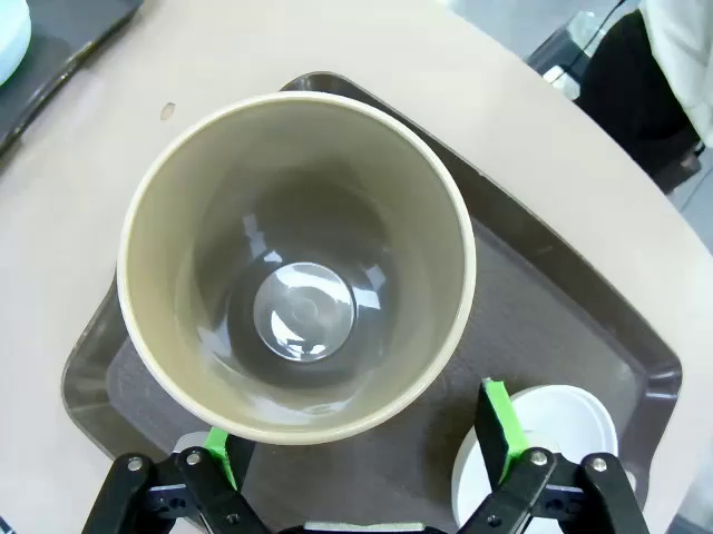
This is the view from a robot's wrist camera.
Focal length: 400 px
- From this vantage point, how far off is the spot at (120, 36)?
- Roughly 10.6 inches.
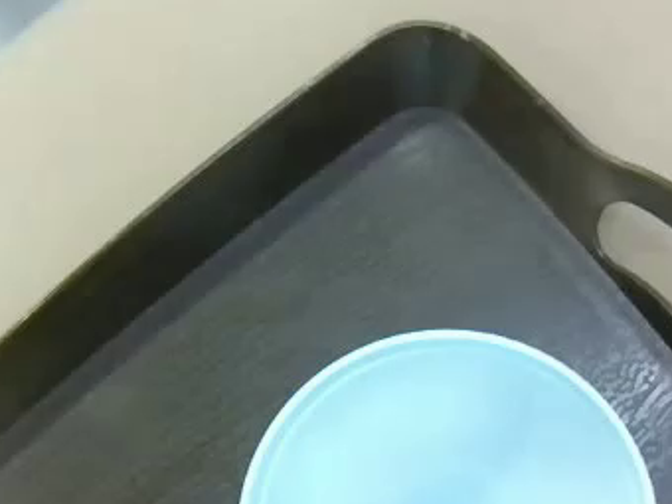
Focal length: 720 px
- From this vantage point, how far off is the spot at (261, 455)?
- Roughly 7.3 inches.
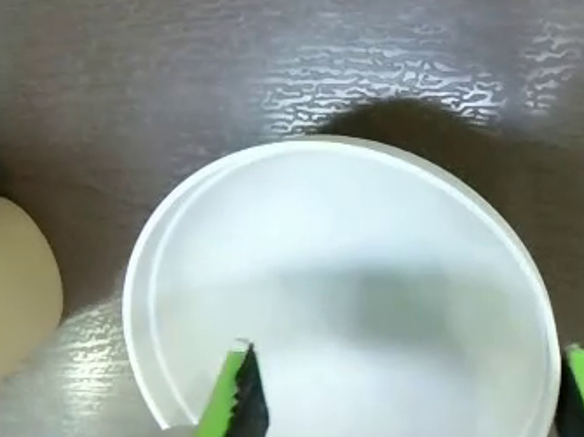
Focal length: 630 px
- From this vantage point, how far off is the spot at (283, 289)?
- Roughly 6.5 inches.
